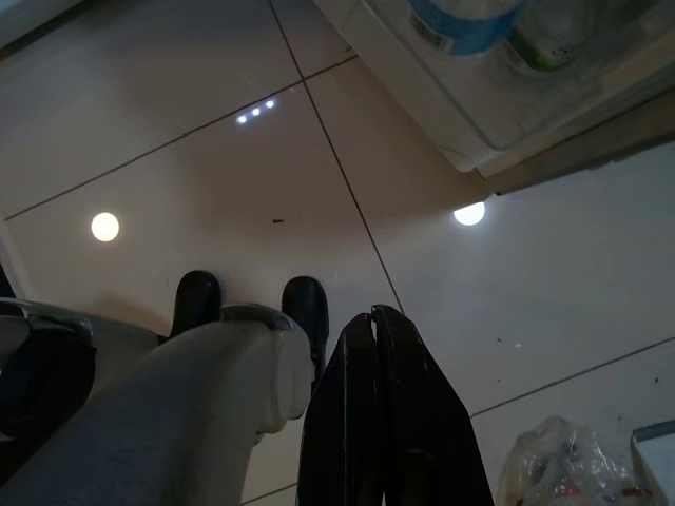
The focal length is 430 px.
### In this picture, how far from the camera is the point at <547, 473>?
about 62.3 cm

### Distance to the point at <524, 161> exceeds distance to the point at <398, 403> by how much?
about 36.9 cm

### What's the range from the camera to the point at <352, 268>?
about 65.4 cm

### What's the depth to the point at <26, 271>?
about 68.8 cm

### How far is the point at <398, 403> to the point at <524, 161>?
about 42.8 cm

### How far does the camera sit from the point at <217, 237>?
about 66.5 cm

